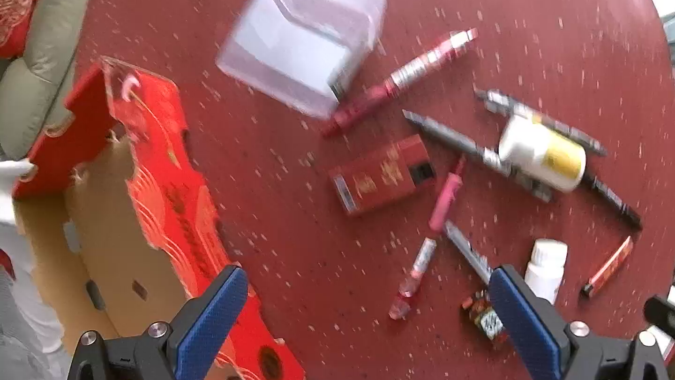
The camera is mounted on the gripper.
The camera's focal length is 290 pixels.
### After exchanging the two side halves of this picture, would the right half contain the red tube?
no

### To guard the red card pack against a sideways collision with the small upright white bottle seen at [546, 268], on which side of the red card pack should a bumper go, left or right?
right

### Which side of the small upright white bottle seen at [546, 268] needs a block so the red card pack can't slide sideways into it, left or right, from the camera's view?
left

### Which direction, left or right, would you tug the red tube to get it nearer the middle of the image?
left

